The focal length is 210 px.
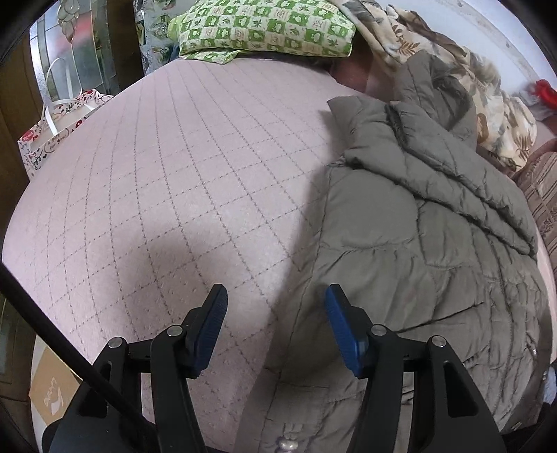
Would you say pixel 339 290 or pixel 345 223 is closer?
pixel 339 290

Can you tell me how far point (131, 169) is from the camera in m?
0.20

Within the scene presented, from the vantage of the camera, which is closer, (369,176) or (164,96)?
(369,176)

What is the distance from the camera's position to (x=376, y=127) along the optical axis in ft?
0.69

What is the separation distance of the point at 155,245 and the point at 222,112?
232 millimetres

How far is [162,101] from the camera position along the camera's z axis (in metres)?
0.30

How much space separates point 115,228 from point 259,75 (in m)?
0.43

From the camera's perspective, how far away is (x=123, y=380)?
41mm

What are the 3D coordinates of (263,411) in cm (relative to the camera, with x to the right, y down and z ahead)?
(-0.8, 10.5, 9.3)

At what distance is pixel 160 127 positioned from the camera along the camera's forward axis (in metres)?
0.25

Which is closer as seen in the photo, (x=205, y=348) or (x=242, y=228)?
(x=205, y=348)

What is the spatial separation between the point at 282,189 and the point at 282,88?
290mm

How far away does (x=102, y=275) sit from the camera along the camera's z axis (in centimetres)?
13.7

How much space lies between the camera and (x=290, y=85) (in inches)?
14.66

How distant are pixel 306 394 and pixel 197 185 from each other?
197 mm

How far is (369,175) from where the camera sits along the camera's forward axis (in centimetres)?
18.4

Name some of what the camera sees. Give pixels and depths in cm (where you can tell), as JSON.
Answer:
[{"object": "pink quilted bed", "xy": [181, 181], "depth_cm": 19.8}, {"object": "patterned gift bag", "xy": [52, 132]}, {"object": "green checked pillow", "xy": [264, 27]}, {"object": "cardboard box", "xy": [52, 393]}, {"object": "olive-grey quilted hooded jacket", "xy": [417, 251], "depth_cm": 15.3}]

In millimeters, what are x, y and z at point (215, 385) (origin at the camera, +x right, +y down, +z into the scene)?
(-42, 103, 115)
